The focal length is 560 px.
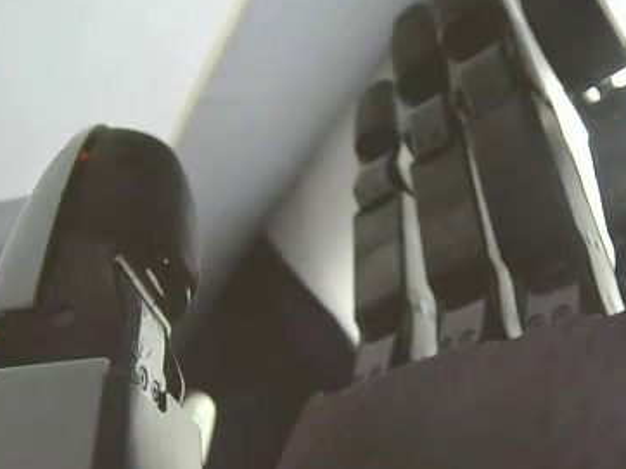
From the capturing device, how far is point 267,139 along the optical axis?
17.04 inches

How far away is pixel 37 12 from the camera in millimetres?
239

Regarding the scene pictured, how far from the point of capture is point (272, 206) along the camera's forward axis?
1.755 feet

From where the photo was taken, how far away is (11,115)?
0.910 feet

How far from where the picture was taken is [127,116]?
325 mm

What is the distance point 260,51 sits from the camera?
34.8 centimetres

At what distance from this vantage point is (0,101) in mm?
268
